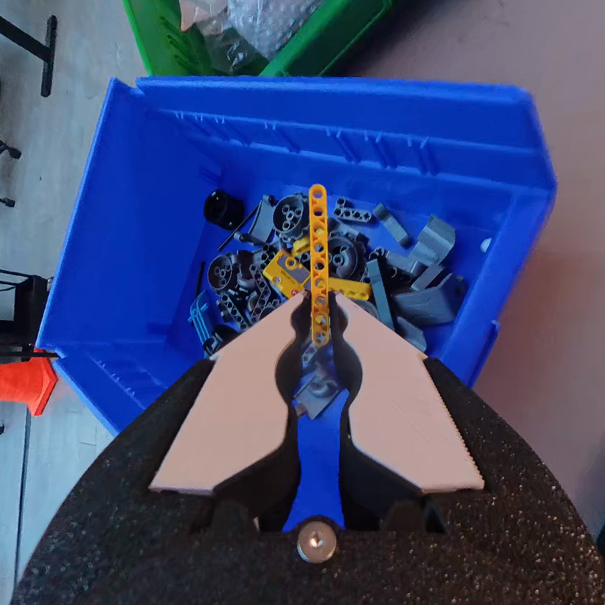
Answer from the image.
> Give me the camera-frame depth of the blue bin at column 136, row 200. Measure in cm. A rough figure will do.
approx. 30 centimeters
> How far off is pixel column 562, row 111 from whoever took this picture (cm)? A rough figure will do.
approx. 19 centimeters
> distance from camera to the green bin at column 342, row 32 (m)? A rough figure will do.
approx. 0.24 meters
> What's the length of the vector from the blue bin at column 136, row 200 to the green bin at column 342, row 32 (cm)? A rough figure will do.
approx. 20 centimeters
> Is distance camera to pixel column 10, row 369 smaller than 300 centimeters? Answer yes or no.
yes
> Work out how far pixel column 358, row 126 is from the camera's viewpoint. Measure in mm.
approx. 165 millimeters
